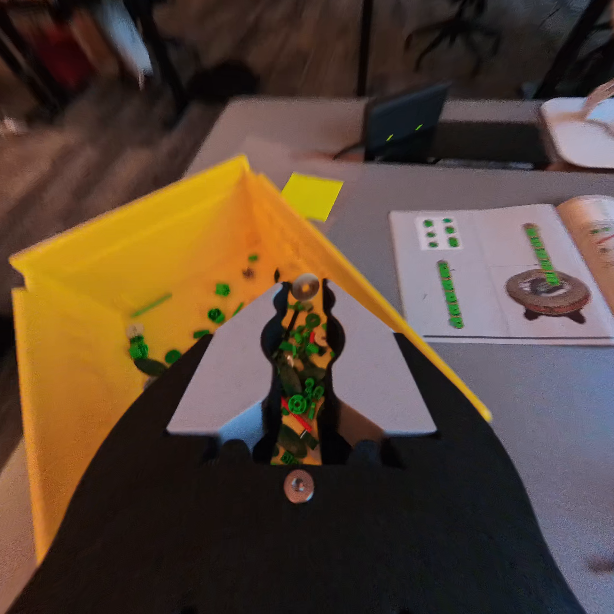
Input: Where along the depth axis is the spot at pixel <311, 375>, counting from the camera (cm)?
Output: 23.8
Input: is the camera less than 62 centimetres away from the booklet at <482, 275>
Answer yes or no.
Output: yes
Input: Is it more than 90 centimetres from the camera to the spot at pixel <275, 80>? Answer yes or no.
Output: yes
Input: How do the spot at pixel <569, 339> and the spot at pixel <29, 131> compare, which is closer to the camera?
Output: spot at pixel <569, 339>
Input: I want to know how far the yellow bin at <99, 265> is from the camera. In cm, please.
Output: 23.9
Input: Distance of the spot at pixel <4, 379> from the lens (cm)?
Output: 106.5
Input: Taking the spot at pixel <367, 286> as the reference, how far behind it is the spot at pixel <459, 295> in depth (cm)?
Output: 10.5
